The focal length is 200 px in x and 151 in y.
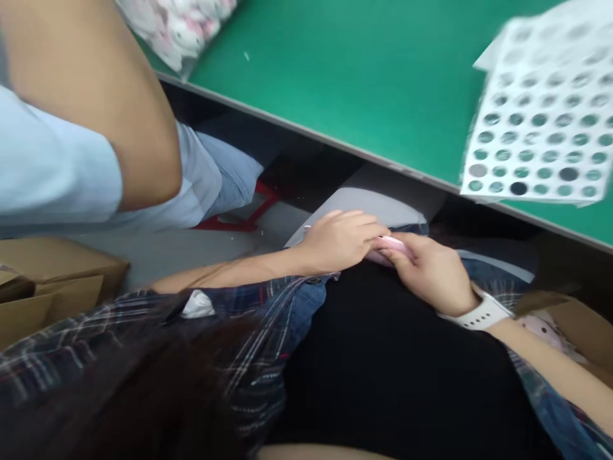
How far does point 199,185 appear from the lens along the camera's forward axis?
0.360 m

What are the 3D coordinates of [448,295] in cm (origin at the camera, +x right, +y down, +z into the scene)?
(15.1, 9.1, 21.0)

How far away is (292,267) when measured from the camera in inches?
9.01

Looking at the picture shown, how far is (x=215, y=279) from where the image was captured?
24.1 centimetres

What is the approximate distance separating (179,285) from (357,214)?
247mm

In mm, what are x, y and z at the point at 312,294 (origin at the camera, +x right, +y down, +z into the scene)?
(5, 66, 155)

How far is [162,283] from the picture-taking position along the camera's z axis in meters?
0.253

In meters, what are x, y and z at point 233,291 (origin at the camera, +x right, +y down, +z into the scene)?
(-0.065, 0.072, 0.179)

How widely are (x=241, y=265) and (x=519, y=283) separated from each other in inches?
19.48

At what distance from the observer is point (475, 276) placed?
36.7 cm

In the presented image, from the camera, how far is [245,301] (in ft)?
0.535

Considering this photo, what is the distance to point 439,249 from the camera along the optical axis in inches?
8.73

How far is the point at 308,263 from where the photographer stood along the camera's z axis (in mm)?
225

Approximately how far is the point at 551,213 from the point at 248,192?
0.462 metres

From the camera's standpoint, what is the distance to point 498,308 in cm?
19.5
